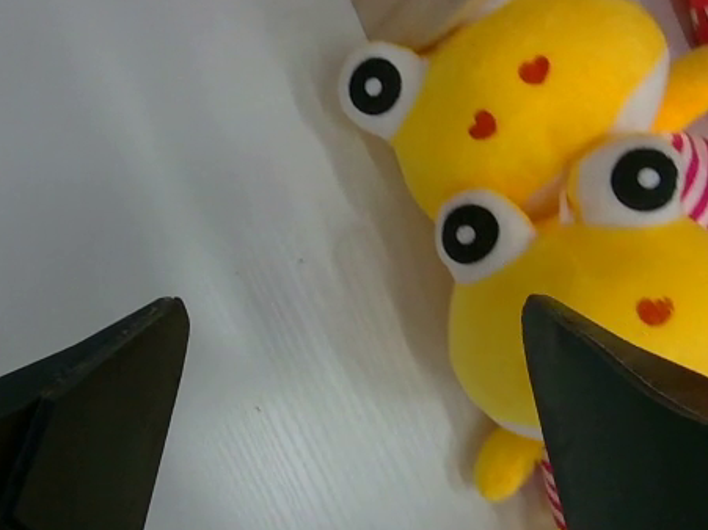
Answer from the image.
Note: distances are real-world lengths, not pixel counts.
The Euclidean distance from the point at x=278, y=141 to the point at x=90, y=449 measures 20 centimetres.
Along the camera's viewing axis, the point at x=90, y=449 is 10 centimetres out.
Seen from the camera, the point at x=441, y=151 lies at a depth of 25 centimetres.
Along the camera's viewing axis, the point at x=278, y=141 is 28 centimetres out.
The 3D distance between the point at x=501, y=77 and the point at x=162, y=485 comes to 22 centimetres.
From the lens, the point at x=107, y=35 is about 26 centimetres away.
From the camera's viewpoint, the closer of the point at x=501, y=77 and the point at x=426, y=361 is the point at x=501, y=77.
